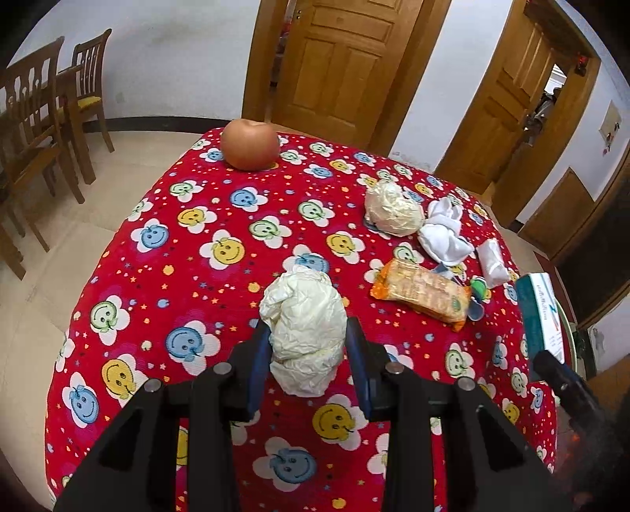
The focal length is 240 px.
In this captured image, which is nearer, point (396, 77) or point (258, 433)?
point (258, 433)

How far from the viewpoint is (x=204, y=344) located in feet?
0.481

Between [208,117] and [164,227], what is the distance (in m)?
1.553

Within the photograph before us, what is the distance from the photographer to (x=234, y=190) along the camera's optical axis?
24.9 cm

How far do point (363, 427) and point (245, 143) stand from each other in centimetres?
29.6

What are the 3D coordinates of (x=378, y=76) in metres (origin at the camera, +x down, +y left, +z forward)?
(-1.175, -0.427, 1.175)

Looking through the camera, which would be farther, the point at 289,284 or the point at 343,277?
the point at 343,277

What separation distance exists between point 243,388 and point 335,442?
4.02 inches

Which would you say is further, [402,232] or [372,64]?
[372,64]

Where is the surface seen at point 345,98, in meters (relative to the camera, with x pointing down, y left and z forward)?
(-1.108, -0.227, 1.371)

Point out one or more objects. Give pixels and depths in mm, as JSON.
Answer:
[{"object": "apple", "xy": [250, 144], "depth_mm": 252}, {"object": "orange snack wrapper", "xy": [423, 294], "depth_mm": 196}, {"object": "red flowered tablecloth", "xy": [189, 244], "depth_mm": 193}, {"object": "crumpled cream plastic wad", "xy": [305, 327], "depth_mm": 100}, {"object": "small white packet", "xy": [492, 262], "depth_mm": 248}]

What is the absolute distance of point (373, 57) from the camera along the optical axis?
1090 millimetres

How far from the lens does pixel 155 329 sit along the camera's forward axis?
0.465 ft

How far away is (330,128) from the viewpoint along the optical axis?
156.7cm

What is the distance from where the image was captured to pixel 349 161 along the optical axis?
0.353 metres

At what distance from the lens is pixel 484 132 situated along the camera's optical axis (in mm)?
1344

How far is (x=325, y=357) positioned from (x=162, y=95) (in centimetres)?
188.2

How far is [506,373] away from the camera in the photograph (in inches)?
6.97
